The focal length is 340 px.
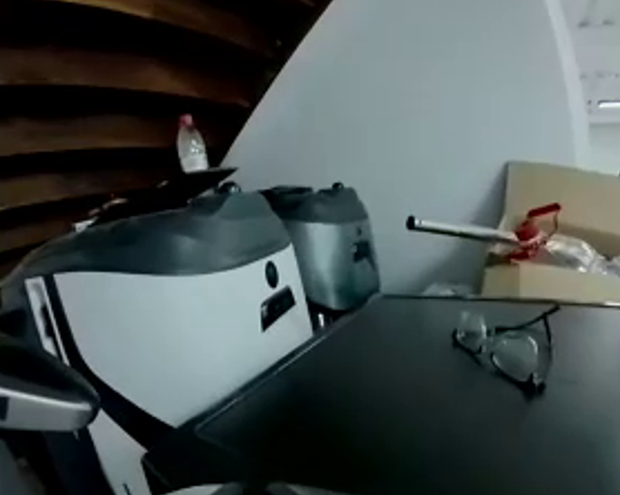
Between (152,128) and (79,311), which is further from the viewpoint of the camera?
(152,128)

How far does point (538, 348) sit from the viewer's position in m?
0.347

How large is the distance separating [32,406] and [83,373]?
0.406 metres

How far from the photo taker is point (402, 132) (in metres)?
1.478

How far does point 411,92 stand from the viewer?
1.423 m

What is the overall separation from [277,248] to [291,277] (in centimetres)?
7.9

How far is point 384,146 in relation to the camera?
1.523 m

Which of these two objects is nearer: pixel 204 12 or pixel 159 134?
pixel 204 12

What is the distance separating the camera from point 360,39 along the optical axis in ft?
4.764

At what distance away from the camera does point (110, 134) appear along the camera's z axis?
4.137 ft

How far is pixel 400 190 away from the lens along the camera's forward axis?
5.035 ft

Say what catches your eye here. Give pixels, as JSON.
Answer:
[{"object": "cardboard box", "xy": [572, 250]}]

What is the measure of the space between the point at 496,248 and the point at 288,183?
113.6cm

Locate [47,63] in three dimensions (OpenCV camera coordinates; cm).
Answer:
(-81.3, -64.7, 86.6)

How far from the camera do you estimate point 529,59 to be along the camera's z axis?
3.960 feet

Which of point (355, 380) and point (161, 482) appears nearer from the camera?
point (161, 482)

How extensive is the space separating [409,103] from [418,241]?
601 millimetres

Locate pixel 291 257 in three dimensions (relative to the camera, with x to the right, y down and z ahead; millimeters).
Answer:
(-42, 22, 754)
